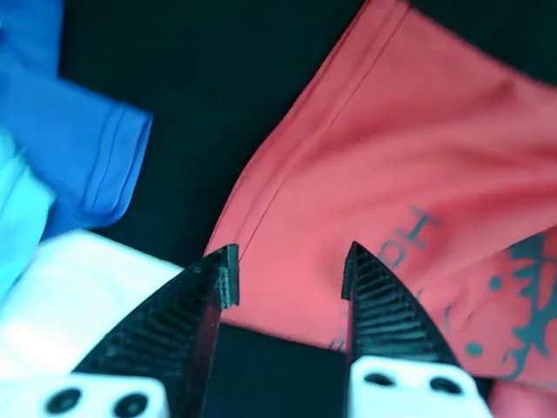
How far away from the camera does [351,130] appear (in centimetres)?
20.4

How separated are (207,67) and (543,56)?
165 mm

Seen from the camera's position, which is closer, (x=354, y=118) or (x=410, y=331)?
(x=410, y=331)

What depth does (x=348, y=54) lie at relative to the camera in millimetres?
197

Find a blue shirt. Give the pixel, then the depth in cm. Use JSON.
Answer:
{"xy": [70, 113], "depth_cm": 20.0}

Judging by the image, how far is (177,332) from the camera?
3.65 inches

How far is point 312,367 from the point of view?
238 mm

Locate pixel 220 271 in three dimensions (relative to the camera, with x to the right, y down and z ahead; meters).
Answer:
(-0.015, 0.021, 0.121)

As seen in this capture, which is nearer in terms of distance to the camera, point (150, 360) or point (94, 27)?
point (150, 360)

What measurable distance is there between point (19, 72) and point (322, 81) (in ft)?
0.50

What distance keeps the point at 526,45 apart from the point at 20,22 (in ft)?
0.81

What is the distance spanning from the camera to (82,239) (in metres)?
0.22

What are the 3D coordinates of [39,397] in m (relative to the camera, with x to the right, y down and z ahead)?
(-0.041, 0.034, 0.070)

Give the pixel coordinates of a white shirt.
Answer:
(78, 287)

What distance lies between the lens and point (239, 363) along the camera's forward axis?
0.24 meters

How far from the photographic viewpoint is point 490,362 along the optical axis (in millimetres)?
212

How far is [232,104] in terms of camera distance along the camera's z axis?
0.20 metres

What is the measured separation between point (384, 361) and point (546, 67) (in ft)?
0.61
